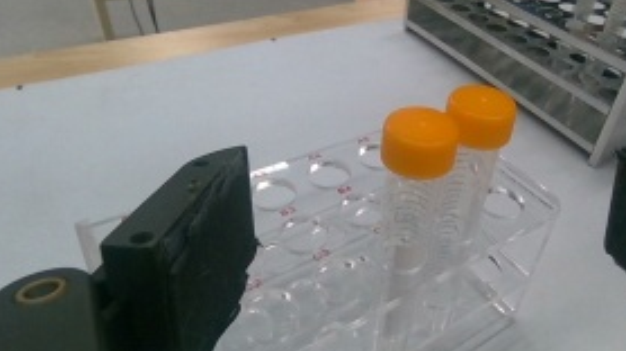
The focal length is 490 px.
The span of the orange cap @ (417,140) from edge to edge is 19 mm.
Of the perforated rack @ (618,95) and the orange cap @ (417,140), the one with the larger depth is the perforated rack.
